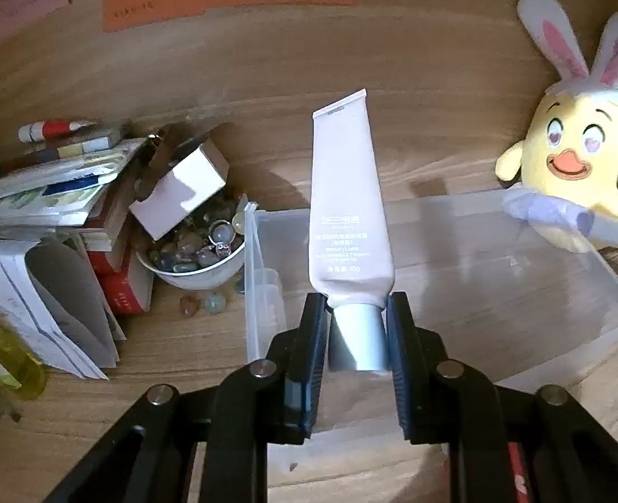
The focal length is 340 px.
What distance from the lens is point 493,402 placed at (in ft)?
0.201

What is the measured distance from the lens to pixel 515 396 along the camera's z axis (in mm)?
66

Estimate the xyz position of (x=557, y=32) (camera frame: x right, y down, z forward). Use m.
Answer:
(0.239, -0.212, 0.218)

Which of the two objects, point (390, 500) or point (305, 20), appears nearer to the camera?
point (390, 500)

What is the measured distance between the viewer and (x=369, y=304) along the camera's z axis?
0.117 meters

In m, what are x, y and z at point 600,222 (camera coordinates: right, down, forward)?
(0.249, -0.018, 0.216)

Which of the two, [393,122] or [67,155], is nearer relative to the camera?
[67,155]

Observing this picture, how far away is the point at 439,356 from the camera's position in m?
0.084

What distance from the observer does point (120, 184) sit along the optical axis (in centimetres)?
22.5

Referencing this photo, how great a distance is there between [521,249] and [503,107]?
158 millimetres

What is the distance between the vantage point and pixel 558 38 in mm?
222

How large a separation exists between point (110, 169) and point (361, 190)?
15.1cm

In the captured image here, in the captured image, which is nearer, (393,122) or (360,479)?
(360,479)

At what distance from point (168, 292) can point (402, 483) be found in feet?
0.799

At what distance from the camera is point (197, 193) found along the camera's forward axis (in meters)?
0.237

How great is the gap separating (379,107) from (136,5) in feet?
0.777

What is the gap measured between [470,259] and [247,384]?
28.1 cm

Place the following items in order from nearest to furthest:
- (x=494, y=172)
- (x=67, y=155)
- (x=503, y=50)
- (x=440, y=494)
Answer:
(x=440, y=494)
(x=67, y=155)
(x=503, y=50)
(x=494, y=172)

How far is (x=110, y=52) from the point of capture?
213 millimetres

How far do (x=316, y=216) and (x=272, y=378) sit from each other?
0.079 metres

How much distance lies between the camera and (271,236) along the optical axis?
25.7 cm

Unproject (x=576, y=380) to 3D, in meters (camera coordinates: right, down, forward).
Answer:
(0.207, 0.112, 0.198)

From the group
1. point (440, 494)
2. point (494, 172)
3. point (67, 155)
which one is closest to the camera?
point (440, 494)
